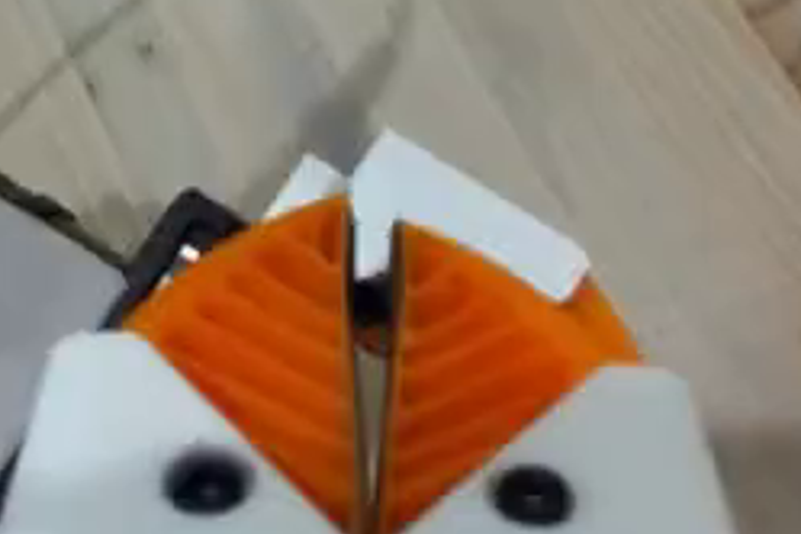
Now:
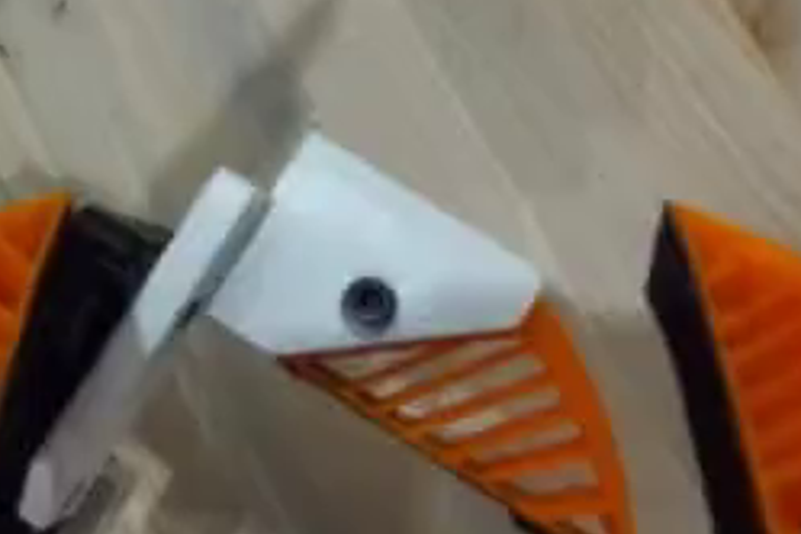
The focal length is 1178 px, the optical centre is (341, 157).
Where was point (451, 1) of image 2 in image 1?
[508, 45]
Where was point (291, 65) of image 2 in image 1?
[358, 105]
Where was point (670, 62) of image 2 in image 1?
[713, 102]
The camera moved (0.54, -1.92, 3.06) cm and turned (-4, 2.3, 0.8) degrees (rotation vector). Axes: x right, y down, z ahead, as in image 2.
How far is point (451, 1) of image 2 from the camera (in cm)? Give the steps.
Match in image 1: (508, 45)
Lens distortion: small
Without the rotation = (508, 45) rotated by (4, -2.3, -0.8) degrees = (459, -40)
Shift in y = -40 - 1 = -41 px
Pixels from centre = -40 - 157 = -197 px
Depth = (focal length * move down - pixels from centre * move ahead) / shift = (1178 * (-1.92) - (-197) * 3.06) / (-41) = (-2261.76 - (-602.82)) / (-41) = -1658.94 / (-41) = 40.5 cm
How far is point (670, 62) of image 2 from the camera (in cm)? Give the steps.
Match in image 1: (713, 102)
Lens distortion: small
Without the rotation = (713, 102) rotated by (4, -2.3, -0.8) degrees = (662, 15)
Shift in y = 15 - 62 = -47 px
Pixels from centre = 15 - 157 = -142 px
Depth = (focal length * move down - pixels from centre * move ahead) / shift = (1178 * (-1.92) - (-142) * 3.06) / (-47) = (-2261.76 - (-434.52)) / (-47) = -1827.24 / (-47) = 38.9 cm
